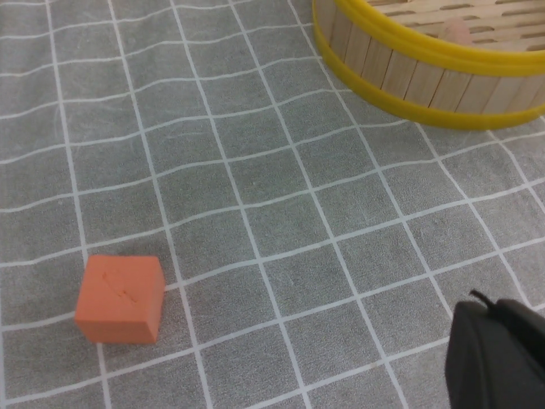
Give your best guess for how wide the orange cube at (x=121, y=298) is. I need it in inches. about 1.7 in
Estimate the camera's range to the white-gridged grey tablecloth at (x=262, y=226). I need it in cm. about 32.0 cm
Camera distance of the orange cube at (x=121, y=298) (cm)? about 25.3 cm
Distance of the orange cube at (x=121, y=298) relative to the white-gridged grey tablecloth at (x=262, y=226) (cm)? about 10.0 cm
